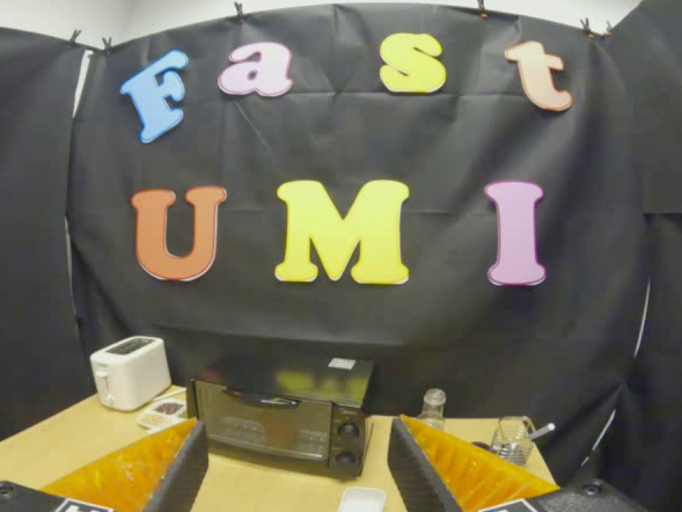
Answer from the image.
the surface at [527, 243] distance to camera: 0.912 metres
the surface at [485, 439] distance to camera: 0.714 metres
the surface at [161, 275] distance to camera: 1.015 metres
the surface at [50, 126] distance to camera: 0.841 metres
